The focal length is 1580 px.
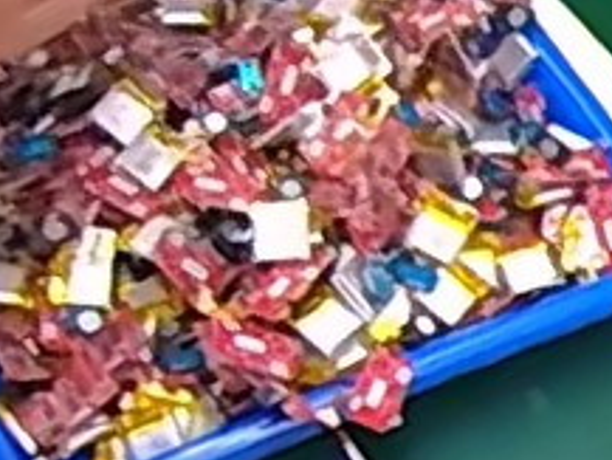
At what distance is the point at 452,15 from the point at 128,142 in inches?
4.99

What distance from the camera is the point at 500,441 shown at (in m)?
0.526

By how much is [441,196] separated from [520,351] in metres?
0.060

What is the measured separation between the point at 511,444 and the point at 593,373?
3.6cm

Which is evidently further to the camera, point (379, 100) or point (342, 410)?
point (379, 100)

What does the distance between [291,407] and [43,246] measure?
0.387 feet

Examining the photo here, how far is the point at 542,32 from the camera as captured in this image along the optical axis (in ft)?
1.961

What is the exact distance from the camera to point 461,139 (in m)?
0.559

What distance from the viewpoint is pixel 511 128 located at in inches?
22.42

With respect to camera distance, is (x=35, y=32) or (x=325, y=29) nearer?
(x=35, y=32)

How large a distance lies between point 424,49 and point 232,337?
0.144 m

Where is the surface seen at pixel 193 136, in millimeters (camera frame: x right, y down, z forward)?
(-39, -33, 560)

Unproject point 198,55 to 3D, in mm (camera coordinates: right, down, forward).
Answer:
(-39, -64, 586)

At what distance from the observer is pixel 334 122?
0.544 m

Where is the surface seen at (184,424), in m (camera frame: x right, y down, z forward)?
(-0.038, 0.062, 0.517)

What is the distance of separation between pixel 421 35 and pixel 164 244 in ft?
0.416

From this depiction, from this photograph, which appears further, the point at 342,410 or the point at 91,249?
the point at 91,249

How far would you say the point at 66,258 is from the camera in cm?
55.1

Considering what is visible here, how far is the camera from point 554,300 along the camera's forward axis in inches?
20.38

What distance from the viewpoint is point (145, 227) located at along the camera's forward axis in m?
0.549

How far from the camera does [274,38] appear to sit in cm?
58.3
